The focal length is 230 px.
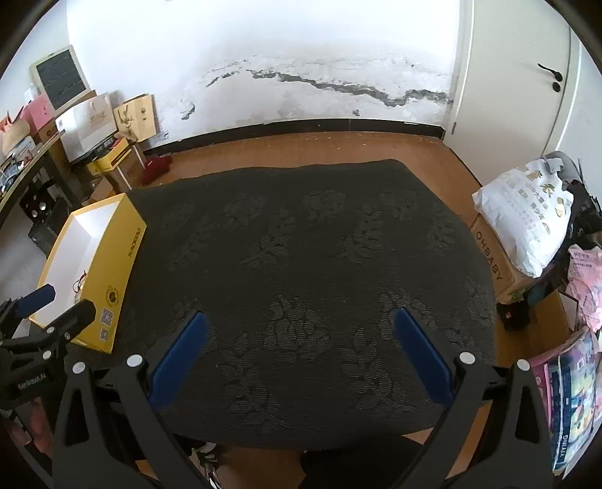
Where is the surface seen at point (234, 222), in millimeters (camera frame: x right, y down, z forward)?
(-132, -46, 437)

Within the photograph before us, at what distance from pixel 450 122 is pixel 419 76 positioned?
0.437 m

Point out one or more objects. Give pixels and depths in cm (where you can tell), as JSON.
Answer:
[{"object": "white sack", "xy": [527, 218]}, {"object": "cardboard carton", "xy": [493, 260], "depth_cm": 67.3}, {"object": "box", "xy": [120, 256], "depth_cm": 34.8}]

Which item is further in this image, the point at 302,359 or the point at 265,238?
the point at 265,238

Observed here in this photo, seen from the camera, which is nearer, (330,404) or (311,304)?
(330,404)

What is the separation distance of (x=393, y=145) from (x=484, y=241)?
3.303 feet

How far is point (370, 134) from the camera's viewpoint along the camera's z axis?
151.8 cm

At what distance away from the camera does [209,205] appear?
0.474m

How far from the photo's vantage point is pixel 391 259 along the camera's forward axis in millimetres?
368

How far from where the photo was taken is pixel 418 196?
0.462 m

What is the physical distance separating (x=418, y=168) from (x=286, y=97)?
99.1 centimetres

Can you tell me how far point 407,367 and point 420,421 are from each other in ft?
0.279

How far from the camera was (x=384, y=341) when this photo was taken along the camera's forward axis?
0.288 m

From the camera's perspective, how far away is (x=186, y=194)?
0.509 m

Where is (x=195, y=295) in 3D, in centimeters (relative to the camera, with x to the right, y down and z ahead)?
(-17.8, 8.1, 34.7)

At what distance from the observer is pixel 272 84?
124.8 centimetres

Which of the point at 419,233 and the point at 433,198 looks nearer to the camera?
the point at 419,233

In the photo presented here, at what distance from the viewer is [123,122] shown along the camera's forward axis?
1122mm
